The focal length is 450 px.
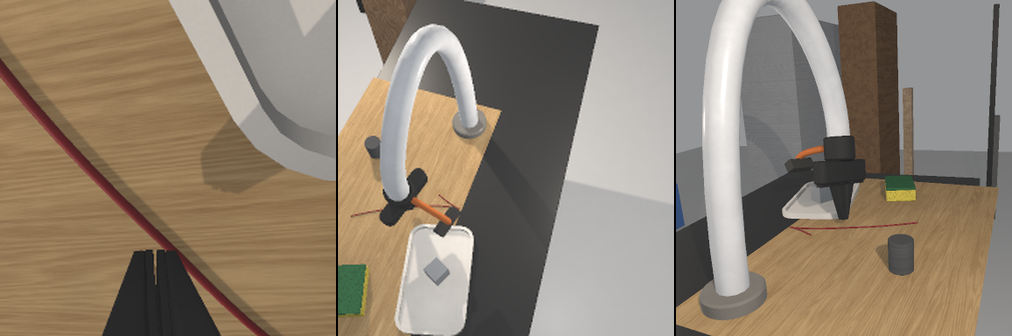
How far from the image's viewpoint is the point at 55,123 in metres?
0.130

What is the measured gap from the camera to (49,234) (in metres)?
0.165

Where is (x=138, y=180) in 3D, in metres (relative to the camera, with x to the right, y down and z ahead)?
(-0.010, 0.003, 0.142)

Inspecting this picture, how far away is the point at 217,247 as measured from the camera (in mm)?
159

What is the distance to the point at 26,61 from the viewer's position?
0.382ft

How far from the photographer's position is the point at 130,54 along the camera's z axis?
0.112 m

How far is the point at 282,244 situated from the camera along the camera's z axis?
154mm

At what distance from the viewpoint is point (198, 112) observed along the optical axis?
122 millimetres

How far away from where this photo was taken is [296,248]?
155 millimetres

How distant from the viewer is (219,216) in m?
0.149
